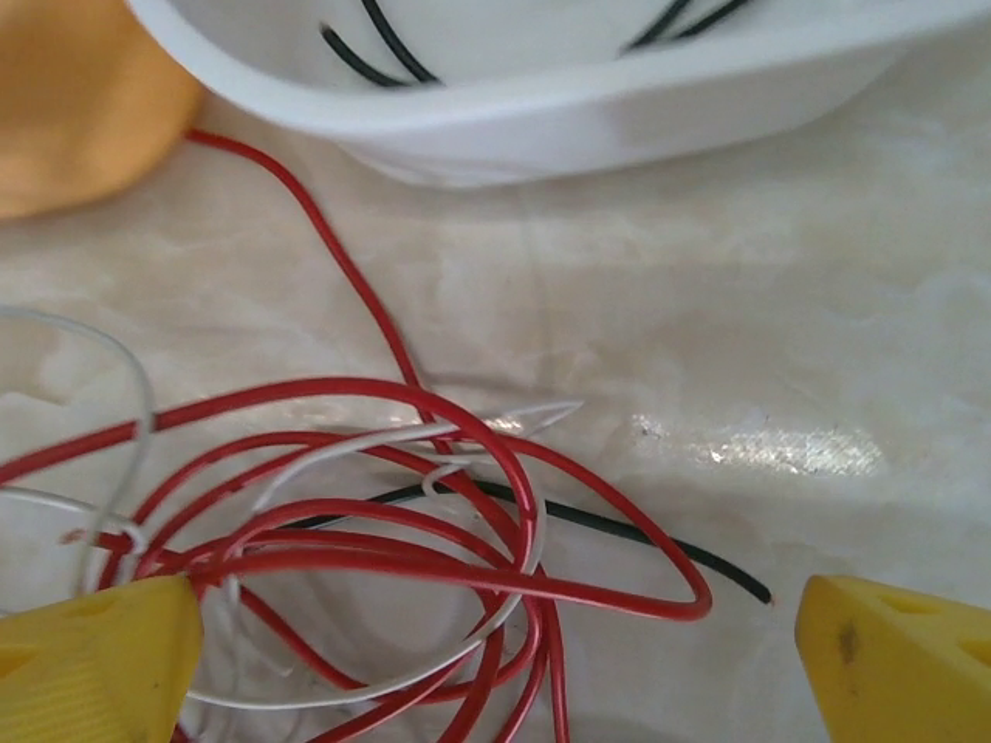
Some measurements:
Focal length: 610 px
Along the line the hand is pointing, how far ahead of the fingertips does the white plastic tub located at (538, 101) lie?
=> ~2.4 cm.
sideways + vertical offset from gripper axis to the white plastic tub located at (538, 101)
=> Right: 0.5 cm, up: 7.0 cm.
